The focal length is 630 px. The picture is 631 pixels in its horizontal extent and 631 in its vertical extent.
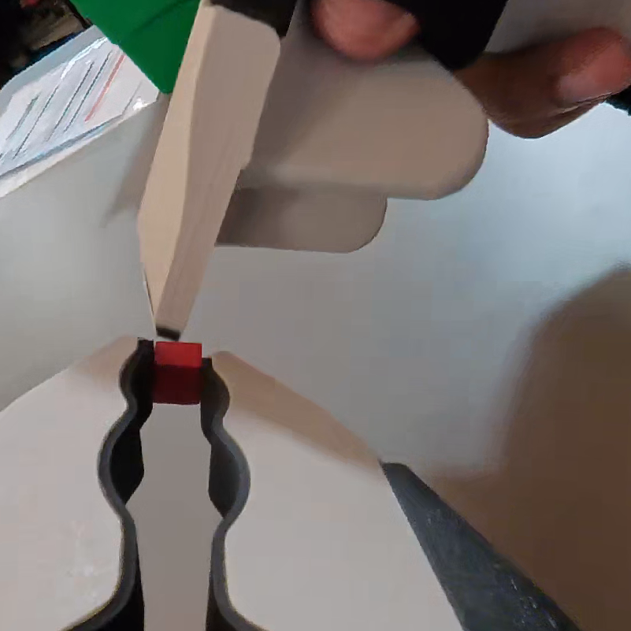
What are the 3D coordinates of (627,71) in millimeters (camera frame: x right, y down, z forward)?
(67, -52, 169)

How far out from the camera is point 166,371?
12.7 cm

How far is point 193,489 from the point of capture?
238mm

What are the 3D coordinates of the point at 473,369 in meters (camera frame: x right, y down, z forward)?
(0.047, 0.020, 0.216)

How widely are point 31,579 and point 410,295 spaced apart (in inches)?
7.79

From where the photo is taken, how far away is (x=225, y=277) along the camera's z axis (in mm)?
313

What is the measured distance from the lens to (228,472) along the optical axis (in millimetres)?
94

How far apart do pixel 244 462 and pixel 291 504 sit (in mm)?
11

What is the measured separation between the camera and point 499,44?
0.175m

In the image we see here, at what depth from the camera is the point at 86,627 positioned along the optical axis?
0.062m

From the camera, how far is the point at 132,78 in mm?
556

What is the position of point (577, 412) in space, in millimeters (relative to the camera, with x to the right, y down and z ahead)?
(69, 29, 192)

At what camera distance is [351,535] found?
81mm

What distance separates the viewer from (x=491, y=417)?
0.202 meters
